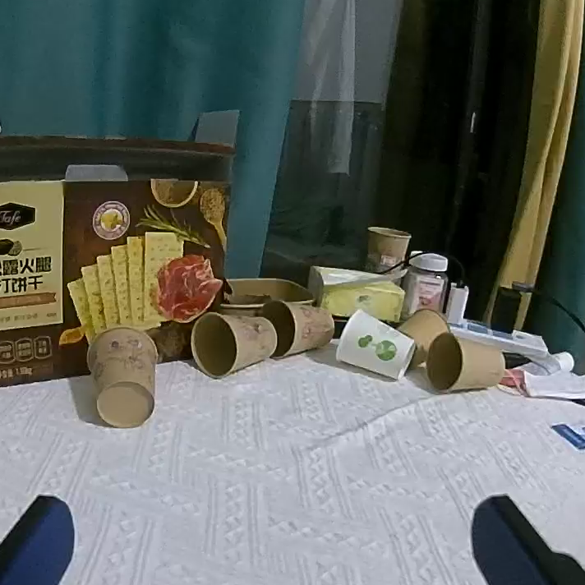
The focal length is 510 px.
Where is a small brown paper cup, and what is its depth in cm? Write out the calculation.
Position in the image: (456, 362)
Edges: (465, 338), (465, 389)
Span in the image = 389 - 338 = 51 px
Physical span ≈ 5.9 cm
Distance from the camera = focal length × physical span / span in the image = 510 × 5.9 / 51 = 59.0 cm
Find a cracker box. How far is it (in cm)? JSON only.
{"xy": [59, 240], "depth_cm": 46.4}
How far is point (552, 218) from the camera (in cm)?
109.5
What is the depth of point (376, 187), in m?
1.398
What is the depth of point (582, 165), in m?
1.000
